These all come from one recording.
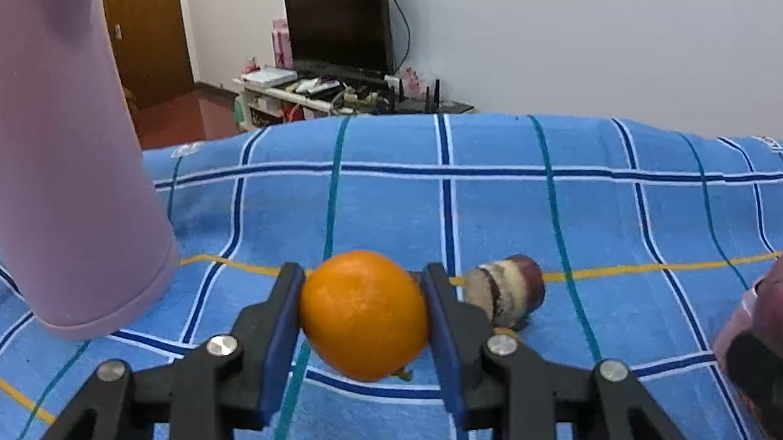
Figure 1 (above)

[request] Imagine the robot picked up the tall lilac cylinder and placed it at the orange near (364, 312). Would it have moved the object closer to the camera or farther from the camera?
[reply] Closer
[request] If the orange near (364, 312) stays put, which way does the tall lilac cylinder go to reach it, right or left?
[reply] Right
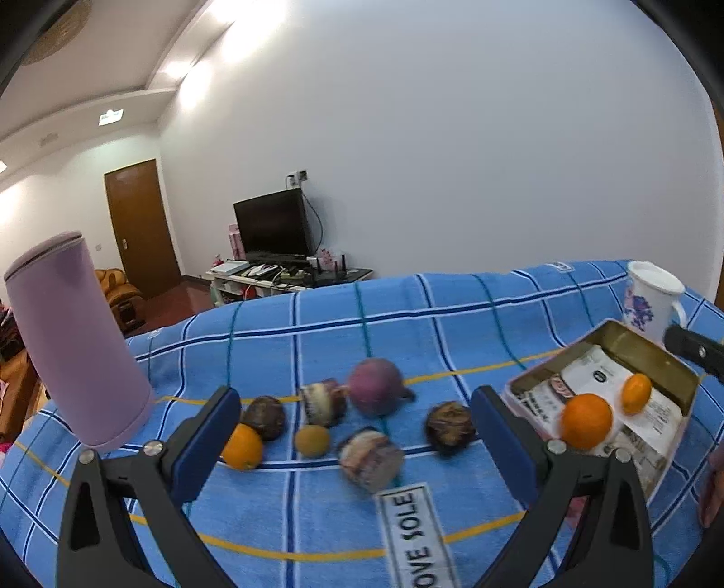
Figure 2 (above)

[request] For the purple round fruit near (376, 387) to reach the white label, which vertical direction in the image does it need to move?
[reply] Down
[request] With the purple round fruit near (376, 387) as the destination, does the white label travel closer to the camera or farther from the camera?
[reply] Farther
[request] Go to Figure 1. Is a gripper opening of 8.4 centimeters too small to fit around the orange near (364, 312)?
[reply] No
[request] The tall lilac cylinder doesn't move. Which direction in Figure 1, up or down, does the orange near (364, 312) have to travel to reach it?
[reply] Up
